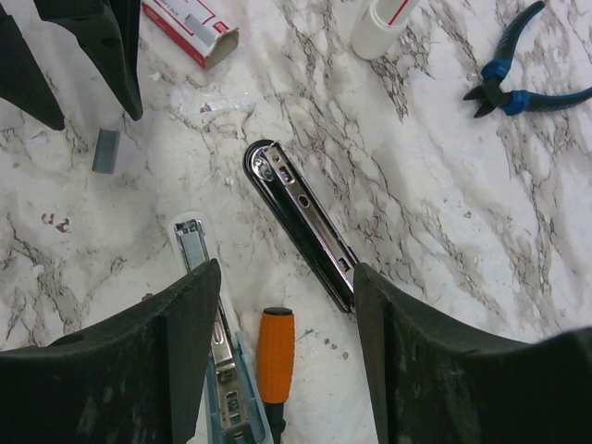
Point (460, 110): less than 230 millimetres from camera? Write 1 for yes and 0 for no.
0
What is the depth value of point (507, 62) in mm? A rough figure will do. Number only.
334
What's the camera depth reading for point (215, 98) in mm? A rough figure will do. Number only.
292
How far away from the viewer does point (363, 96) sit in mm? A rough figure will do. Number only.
321
